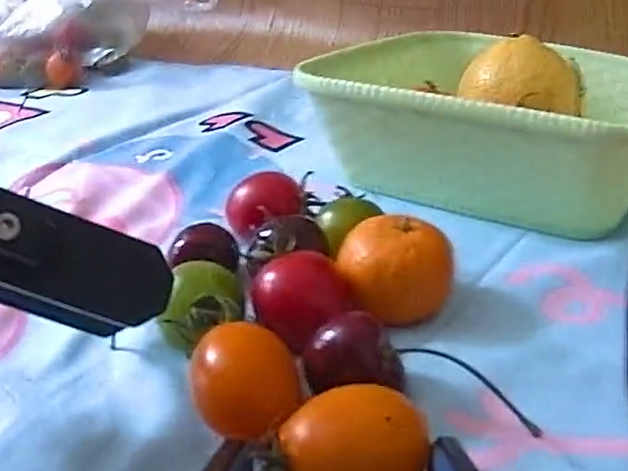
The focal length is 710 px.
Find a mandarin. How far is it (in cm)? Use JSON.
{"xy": [397, 267], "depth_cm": 21.3}
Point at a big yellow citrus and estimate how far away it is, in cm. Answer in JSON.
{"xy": [519, 76], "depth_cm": 32.0}
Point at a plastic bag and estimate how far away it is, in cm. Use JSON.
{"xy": [42, 34], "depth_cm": 52.0}
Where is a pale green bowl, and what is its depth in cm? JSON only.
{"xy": [477, 157], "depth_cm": 26.9}
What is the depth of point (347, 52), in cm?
34.7
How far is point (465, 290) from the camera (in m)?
0.239
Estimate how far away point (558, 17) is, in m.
0.440
